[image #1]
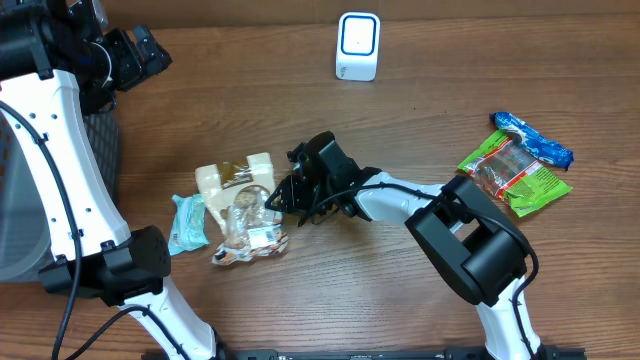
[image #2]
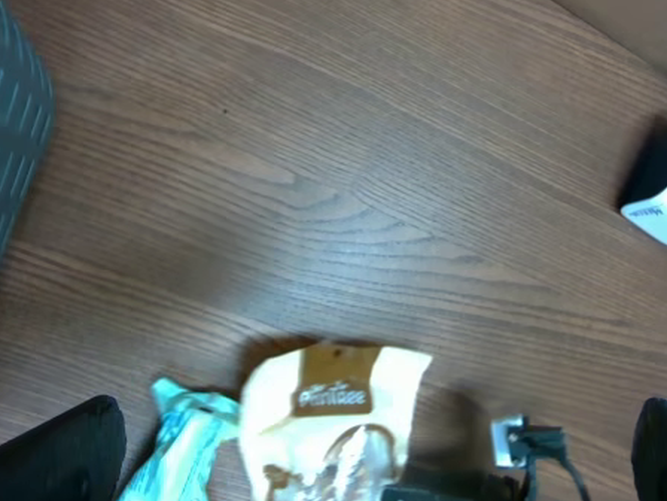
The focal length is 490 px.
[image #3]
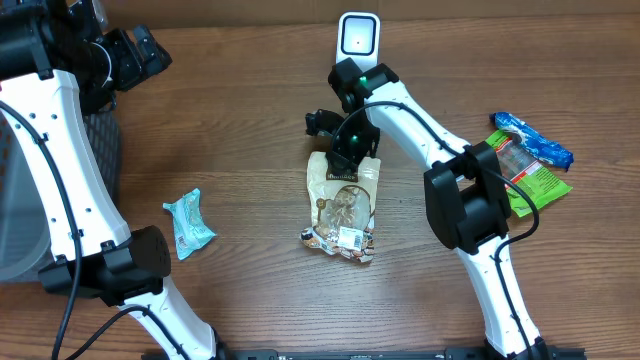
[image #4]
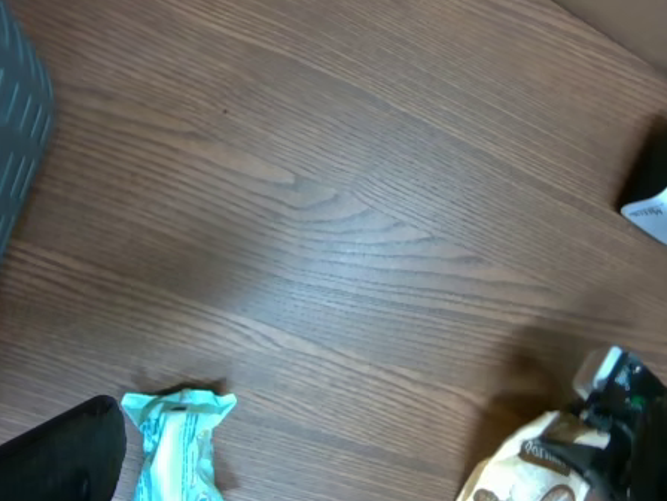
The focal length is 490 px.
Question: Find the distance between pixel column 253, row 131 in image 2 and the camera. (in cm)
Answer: 39.4 cm

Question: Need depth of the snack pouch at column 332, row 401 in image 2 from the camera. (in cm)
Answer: 39.0 cm

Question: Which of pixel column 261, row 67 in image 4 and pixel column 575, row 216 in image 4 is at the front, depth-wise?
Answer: pixel column 261, row 67 in image 4

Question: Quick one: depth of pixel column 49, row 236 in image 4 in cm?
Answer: 36.5 cm

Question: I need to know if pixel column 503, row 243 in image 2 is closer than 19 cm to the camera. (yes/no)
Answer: no

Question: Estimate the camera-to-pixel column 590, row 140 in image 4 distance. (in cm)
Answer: 46.2 cm

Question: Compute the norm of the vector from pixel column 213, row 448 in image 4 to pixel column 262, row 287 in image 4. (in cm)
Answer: 13.5 cm

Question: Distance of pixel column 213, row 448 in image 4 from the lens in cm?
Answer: 39.5 cm

